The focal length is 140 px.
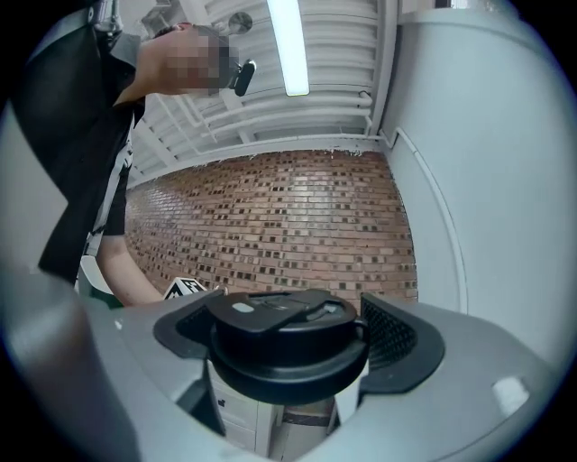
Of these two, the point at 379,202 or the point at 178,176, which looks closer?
the point at 379,202

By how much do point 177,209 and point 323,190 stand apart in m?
1.67

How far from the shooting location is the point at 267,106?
1094 mm

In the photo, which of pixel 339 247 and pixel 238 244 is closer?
pixel 339 247

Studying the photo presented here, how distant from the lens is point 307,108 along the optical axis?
1191 mm

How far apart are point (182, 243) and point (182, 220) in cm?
28.3

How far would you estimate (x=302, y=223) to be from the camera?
1.03m

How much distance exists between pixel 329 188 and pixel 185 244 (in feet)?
4.77

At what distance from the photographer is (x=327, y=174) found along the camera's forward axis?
119.0 cm

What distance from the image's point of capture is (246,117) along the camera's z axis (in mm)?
1363

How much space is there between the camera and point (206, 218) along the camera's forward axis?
3.953 ft

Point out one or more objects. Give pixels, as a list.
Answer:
- lid (284, 339)

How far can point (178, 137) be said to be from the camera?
1612 mm

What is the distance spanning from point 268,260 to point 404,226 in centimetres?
107.8

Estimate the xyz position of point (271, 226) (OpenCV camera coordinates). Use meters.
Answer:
(-0.157, -0.011, 1.062)

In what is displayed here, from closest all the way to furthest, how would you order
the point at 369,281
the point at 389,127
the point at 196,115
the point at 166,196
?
1. the point at 369,281
2. the point at 389,127
3. the point at 196,115
4. the point at 166,196

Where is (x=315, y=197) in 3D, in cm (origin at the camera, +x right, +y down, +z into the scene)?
(19.4, -25.2, 110.9)

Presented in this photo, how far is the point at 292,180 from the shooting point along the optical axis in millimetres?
1222
